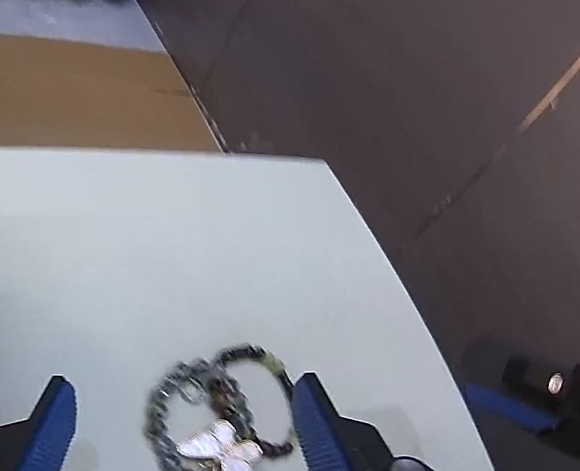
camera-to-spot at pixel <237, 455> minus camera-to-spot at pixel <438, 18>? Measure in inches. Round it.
-21

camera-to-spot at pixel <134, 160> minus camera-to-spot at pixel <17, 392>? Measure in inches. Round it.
6

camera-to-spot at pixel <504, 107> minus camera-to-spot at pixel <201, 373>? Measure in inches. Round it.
17

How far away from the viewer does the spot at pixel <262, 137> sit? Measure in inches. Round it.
42

